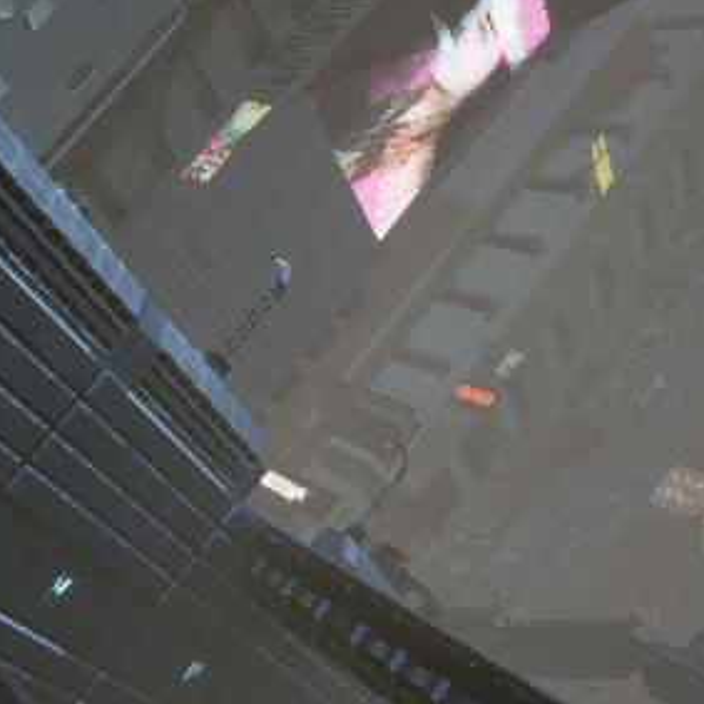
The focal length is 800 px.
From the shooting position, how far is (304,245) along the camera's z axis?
36.3 m

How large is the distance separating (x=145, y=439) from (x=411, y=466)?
41582mm

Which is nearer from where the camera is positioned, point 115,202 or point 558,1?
point 115,202

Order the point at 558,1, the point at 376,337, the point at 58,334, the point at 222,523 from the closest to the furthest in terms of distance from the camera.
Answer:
the point at 58,334, the point at 222,523, the point at 558,1, the point at 376,337

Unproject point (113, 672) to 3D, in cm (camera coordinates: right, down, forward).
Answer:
(-667, 896, 2042)

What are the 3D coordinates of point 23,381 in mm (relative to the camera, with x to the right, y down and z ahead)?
(-7031, 662, 16448)

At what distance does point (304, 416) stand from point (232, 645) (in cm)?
3987

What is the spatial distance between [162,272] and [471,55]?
29.1 meters

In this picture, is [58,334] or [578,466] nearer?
[58,334]

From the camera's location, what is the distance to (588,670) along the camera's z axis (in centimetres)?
4417

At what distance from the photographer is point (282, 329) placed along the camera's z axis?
36567mm

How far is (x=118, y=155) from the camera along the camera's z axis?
32.3 meters

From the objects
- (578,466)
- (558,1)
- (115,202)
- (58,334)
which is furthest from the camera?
(578,466)

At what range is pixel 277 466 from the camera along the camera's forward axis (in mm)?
60816

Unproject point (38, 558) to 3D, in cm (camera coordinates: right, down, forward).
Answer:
(-752, 493, 1777)

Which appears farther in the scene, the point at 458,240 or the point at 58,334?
the point at 458,240

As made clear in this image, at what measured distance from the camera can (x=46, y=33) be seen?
27949 mm

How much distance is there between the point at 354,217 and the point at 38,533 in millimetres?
23933

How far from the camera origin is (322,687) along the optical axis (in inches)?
1056

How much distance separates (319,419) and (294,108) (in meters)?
31.5

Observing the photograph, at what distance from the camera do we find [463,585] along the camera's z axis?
70.1m

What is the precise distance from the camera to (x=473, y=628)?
43879mm

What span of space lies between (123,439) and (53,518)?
2553 millimetres
